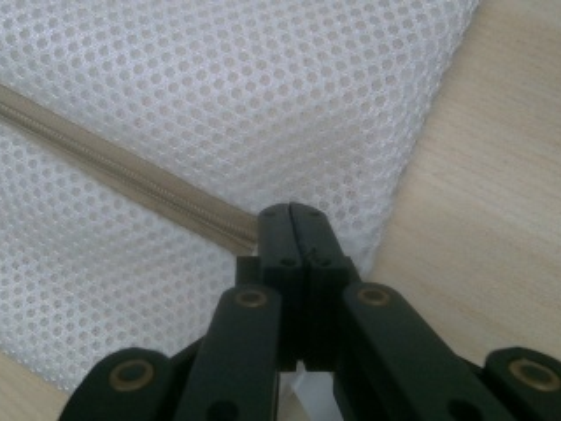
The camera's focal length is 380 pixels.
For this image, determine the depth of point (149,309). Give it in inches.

4.2

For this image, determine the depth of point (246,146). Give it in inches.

4.4

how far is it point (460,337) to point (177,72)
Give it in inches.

4.5

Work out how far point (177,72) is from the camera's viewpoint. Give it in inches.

4.6

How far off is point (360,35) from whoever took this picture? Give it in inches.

4.3

